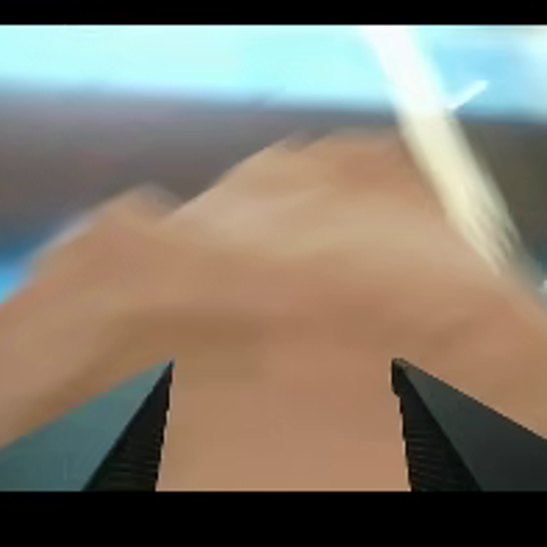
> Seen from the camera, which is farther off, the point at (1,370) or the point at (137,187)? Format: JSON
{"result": "point at (137,187)"}
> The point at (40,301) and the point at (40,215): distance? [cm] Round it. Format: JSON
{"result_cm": 7}
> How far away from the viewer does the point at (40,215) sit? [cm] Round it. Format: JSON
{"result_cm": 43}
